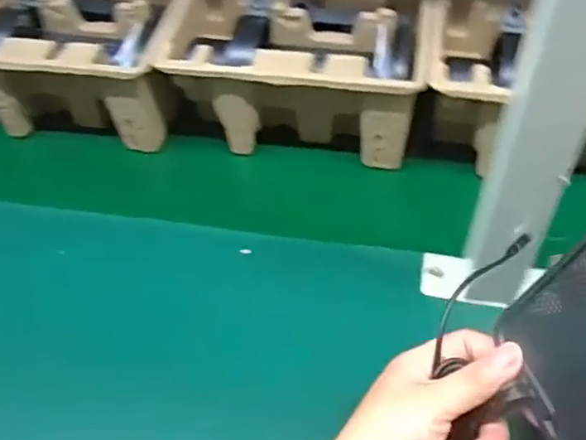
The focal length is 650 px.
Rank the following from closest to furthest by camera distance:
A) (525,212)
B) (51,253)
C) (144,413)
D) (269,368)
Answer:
(525,212)
(51,253)
(144,413)
(269,368)

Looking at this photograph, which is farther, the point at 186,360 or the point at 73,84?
the point at 186,360

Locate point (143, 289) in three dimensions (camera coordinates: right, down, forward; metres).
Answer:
(-0.151, 0.070, 0.655)

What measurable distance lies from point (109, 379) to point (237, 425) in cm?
14.9

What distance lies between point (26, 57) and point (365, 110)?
291 millimetres

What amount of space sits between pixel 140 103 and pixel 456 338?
1.121 ft

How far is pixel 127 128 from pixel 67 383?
241 mm

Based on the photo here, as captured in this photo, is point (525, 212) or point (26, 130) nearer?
point (525, 212)

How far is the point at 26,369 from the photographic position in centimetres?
57.8

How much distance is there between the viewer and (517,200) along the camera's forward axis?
0.411 meters

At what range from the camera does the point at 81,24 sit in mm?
627

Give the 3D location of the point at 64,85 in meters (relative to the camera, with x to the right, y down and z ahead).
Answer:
(-0.216, -0.127, 0.609)

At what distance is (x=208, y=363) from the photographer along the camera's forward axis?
0.691 metres

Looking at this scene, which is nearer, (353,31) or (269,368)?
(353,31)

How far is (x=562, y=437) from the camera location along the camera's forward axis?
322 millimetres

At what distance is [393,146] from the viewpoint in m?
0.575

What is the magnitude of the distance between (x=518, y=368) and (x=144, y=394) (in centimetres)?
41.3

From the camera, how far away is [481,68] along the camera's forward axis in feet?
1.701

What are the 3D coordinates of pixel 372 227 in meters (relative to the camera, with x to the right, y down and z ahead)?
(0.082, 0.007, 0.684)

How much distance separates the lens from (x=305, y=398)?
722 millimetres

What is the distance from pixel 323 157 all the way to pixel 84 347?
295 mm

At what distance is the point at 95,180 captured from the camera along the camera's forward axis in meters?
0.659

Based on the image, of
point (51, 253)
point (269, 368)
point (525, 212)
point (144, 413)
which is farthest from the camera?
point (269, 368)
